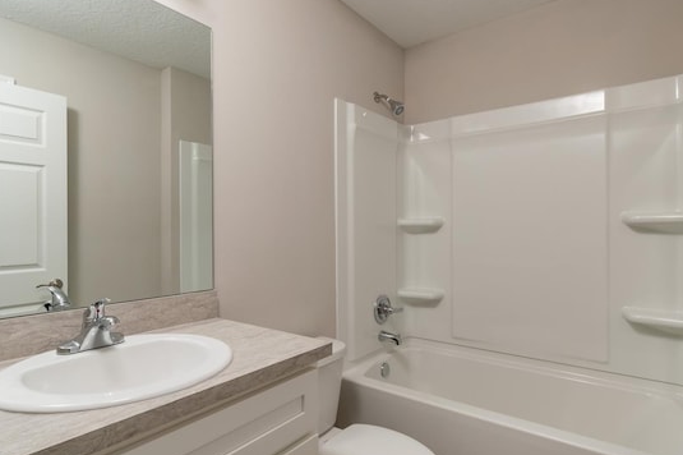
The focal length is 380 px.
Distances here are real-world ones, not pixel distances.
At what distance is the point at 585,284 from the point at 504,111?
3.28ft

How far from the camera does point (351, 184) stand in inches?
79.8

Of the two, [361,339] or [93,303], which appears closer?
[93,303]

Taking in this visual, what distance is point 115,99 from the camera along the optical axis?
3.82 feet

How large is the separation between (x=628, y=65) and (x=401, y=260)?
156 centimetres

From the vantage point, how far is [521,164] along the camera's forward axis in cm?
207

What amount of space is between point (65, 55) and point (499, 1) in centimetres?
201

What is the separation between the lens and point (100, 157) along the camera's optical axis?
1.13 metres

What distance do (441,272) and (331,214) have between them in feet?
2.81

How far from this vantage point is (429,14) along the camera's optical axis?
2138 mm

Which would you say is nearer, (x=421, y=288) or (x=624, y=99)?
(x=624, y=99)

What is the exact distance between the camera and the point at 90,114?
1105 millimetres

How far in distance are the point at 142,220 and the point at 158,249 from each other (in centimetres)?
11

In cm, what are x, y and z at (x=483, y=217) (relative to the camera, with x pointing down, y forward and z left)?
(-6, 218, -81)

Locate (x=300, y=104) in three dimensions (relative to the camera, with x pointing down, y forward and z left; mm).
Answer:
(-577, 1780, 190)

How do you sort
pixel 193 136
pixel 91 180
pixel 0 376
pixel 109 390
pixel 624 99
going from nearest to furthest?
1. pixel 0 376
2. pixel 109 390
3. pixel 91 180
4. pixel 193 136
5. pixel 624 99

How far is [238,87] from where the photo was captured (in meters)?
1.50

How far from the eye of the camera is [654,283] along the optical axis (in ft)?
5.73

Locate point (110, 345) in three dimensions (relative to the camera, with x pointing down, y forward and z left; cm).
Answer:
(30, 97, 58)

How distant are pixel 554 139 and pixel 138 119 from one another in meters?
1.91

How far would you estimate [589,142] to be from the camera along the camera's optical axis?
6.15 ft

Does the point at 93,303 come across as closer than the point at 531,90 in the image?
Yes

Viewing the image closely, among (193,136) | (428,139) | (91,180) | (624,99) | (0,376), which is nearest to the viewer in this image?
(0,376)
